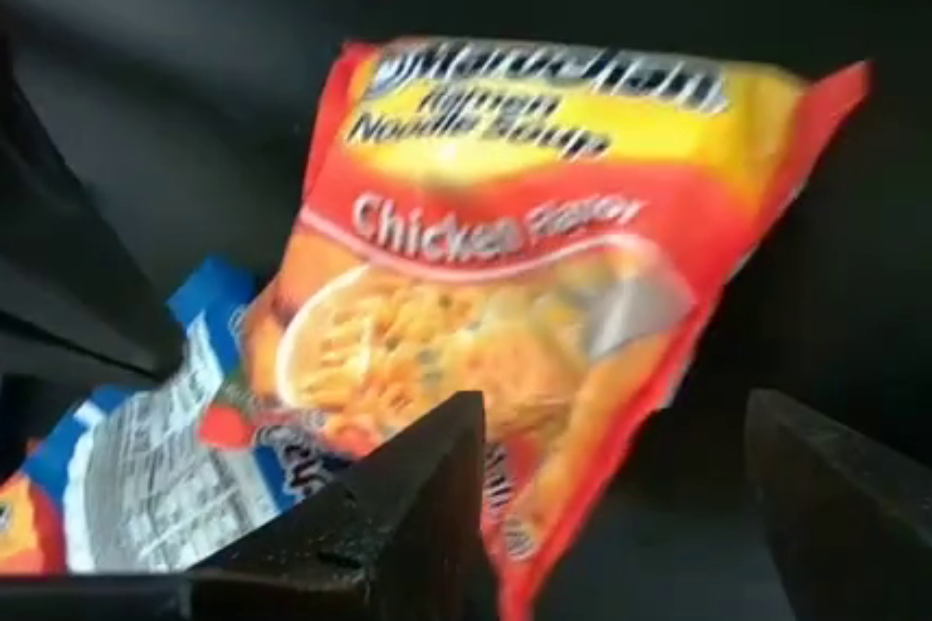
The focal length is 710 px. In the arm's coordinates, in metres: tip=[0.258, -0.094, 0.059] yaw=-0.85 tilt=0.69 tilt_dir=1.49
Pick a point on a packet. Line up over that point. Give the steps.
Packet: at (529, 272)
Going straight down, the gripper lands at: (741, 417)
Offset right in the picture: about -0.029 m
Offset up in the picture: about 0.029 m
Picture right, in the arm's axes = (cos(yaw), sin(yaw)) = (cos(-0.85), sin(-0.85)) = (0.660, -0.751)
Picture up, in the arm's axes = (-sin(yaw), cos(yaw)) = (0.751, 0.660)
Move = offset right * picture right + offset up * picture up = -0.029 * (0.660, -0.751) + 0.029 * (0.751, 0.660) = (0.003, 0.041) m
New position = tip + move = (0.258, -0.094) + (0.003, 0.041) = (0.261, -0.053) m
Length of the move = sqrt(0.003^2 + 0.041^2) = 0.041 m
Lined up before the move (within 0.02 m)? 0.041 >= 0.02, so no
